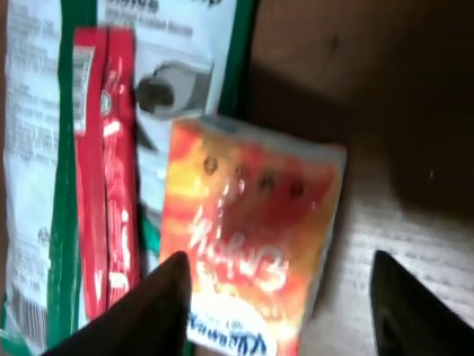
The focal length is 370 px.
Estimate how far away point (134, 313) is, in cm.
6.2
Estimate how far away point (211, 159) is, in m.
0.11
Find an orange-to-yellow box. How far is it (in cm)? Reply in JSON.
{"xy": [253, 220], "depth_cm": 10.5}
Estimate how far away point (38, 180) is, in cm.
17.6
